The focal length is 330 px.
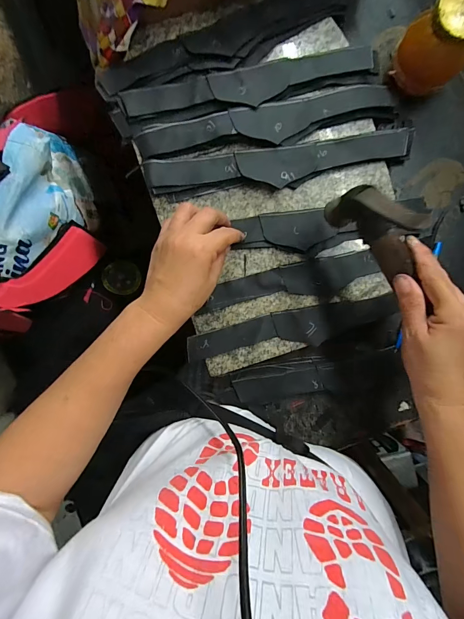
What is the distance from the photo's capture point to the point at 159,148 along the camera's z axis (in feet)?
1.24

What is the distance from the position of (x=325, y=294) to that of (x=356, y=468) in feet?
0.64

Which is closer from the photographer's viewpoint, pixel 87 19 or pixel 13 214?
pixel 87 19

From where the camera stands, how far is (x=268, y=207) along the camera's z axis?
0.39 meters

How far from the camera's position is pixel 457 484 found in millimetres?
281

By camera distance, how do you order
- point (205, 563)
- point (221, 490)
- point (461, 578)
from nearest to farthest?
point (205, 563), point (221, 490), point (461, 578)

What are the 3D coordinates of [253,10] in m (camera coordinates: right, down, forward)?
(0.024, -0.337, 0.373)

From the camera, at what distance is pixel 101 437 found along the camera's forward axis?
1.056ft

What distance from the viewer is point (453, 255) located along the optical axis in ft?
1.32

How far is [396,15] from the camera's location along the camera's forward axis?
0.40 m

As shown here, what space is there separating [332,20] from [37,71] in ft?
1.91

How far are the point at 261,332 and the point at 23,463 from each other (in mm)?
256

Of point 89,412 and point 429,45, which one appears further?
point 429,45

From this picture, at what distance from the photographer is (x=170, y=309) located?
0.32 metres

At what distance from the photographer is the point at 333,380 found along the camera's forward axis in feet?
1.34

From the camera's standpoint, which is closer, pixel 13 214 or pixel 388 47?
pixel 388 47

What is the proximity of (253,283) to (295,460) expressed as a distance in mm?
190

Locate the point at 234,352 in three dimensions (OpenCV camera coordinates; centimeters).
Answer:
(0.3, 5.0, 39.2)

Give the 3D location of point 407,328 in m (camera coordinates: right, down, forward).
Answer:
(0.158, 0.018, 0.299)

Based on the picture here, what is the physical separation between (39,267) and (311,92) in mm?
444

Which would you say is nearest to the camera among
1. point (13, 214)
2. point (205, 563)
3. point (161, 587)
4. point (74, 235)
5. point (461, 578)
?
point (161, 587)

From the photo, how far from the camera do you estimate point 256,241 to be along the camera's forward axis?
38.3 centimetres

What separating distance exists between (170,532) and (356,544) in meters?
0.12
